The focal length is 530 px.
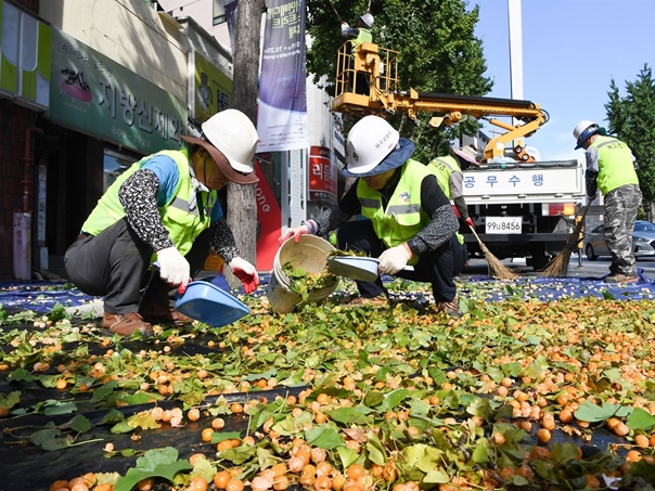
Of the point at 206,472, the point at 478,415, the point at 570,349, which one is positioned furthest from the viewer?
the point at 570,349

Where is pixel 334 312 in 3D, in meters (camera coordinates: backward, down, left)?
(-3.65, 0.46, -0.05)

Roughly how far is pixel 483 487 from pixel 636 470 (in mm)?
375

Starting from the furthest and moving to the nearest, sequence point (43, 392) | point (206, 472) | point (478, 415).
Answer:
point (43, 392) → point (478, 415) → point (206, 472)

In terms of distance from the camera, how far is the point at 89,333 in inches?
119

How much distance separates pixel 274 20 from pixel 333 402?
27.9 ft

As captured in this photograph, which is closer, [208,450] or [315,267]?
[208,450]

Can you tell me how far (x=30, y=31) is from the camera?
714 cm

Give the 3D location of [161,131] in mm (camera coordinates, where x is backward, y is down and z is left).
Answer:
(-10119, -2167, 3166)

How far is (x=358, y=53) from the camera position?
30.4 feet

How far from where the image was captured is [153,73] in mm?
10113

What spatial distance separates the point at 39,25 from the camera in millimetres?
7248

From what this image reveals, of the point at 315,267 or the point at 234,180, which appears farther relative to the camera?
the point at 315,267

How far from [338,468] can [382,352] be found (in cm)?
125

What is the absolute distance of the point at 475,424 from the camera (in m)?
1.57

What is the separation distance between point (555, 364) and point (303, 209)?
52.7ft

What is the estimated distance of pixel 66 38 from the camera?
784 cm

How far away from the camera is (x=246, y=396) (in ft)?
6.34

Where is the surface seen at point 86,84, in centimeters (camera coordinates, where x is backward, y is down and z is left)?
(-814, -247, 369)

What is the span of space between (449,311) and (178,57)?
9342 millimetres

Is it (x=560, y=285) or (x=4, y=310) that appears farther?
(x=560, y=285)

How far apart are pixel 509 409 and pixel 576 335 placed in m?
1.61

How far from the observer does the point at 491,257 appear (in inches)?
311
